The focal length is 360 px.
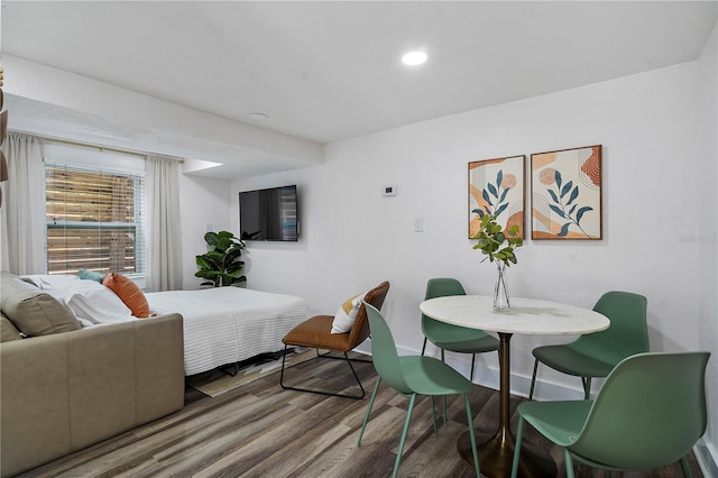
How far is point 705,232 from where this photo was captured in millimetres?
2066

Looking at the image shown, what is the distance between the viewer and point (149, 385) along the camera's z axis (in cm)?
233

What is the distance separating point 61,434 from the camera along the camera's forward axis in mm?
1964

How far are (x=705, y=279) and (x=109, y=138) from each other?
14.5 ft

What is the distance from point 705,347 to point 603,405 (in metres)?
1.44

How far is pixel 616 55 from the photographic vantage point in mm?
2125

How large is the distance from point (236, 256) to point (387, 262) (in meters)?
2.51

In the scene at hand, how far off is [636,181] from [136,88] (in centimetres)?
349

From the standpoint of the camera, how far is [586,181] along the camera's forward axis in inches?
99.0

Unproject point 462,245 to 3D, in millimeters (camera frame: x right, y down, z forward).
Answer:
(894, 53, 3090)

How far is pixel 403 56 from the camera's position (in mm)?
2135

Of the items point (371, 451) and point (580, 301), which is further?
point (580, 301)

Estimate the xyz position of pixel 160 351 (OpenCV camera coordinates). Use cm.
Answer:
(-131, 75, 238)

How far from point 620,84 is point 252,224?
162 inches

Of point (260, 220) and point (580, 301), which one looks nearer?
point (580, 301)

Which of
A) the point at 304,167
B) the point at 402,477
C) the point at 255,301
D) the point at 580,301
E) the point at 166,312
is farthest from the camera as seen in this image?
the point at 304,167

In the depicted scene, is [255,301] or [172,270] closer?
[255,301]

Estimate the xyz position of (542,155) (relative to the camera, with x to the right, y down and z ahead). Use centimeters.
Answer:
(138, -63, 269)

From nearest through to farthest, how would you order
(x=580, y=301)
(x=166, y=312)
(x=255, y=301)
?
1. (x=580, y=301)
2. (x=166, y=312)
3. (x=255, y=301)

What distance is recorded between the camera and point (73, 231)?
401 centimetres

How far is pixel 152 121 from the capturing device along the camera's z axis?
8.91ft

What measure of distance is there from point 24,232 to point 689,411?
16.5 ft

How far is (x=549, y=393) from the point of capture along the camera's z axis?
2654 millimetres
